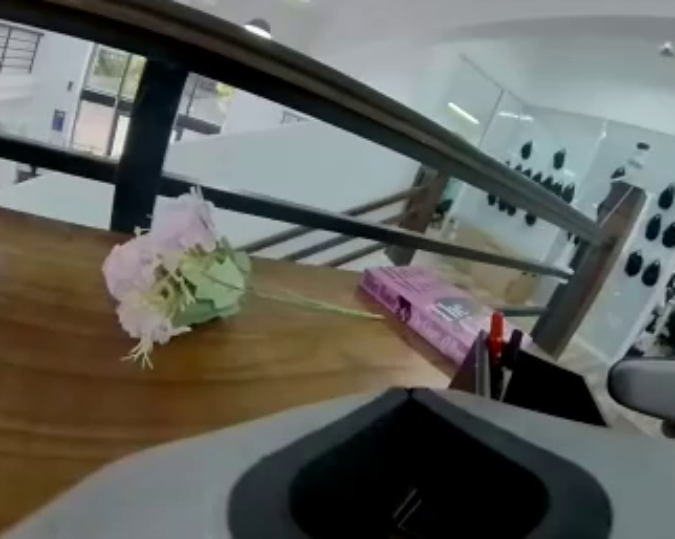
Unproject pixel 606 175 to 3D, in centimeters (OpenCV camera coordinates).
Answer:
(281.9, -95.8, 248.3)

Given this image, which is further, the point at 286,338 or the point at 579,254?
the point at 579,254

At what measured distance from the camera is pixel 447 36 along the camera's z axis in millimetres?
2354

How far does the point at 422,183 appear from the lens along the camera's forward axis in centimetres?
230.6

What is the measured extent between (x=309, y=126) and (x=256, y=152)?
36.4 centimetres

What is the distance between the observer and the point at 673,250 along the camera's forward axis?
73.69 inches

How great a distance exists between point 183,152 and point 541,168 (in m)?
3.707

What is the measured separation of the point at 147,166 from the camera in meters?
0.407

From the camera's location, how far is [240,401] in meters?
0.236

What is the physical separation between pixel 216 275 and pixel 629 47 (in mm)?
3793

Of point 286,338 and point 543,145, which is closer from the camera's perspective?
point 286,338

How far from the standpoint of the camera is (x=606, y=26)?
42.28 inches

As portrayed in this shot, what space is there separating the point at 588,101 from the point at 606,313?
242.7cm

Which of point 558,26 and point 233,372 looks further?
point 558,26

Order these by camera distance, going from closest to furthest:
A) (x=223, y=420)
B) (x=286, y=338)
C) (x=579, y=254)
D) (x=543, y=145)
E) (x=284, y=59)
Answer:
1. (x=223, y=420)
2. (x=286, y=338)
3. (x=284, y=59)
4. (x=579, y=254)
5. (x=543, y=145)

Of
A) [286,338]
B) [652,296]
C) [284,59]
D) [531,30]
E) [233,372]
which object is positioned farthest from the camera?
[652,296]

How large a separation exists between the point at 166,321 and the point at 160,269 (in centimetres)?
4.1

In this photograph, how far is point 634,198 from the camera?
39.40 inches

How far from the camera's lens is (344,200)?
2.134 m

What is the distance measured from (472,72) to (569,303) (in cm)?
310.7

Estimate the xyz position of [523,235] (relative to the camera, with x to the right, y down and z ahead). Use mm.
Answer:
(2129, -359, 3222)

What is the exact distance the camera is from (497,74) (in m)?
3.081

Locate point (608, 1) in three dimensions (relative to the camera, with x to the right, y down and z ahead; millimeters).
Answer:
(1446, -1490, 962)
